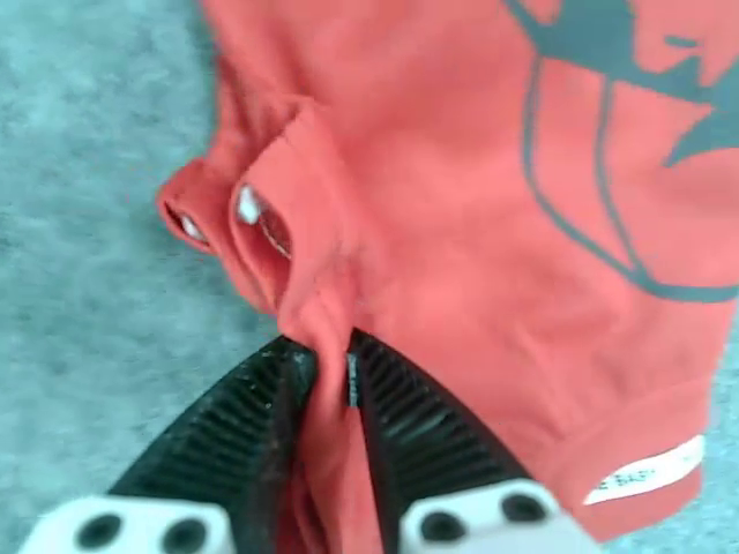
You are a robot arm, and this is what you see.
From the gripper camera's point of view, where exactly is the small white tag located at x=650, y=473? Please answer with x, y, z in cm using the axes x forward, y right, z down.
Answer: 16.3, 8.9, 6.3
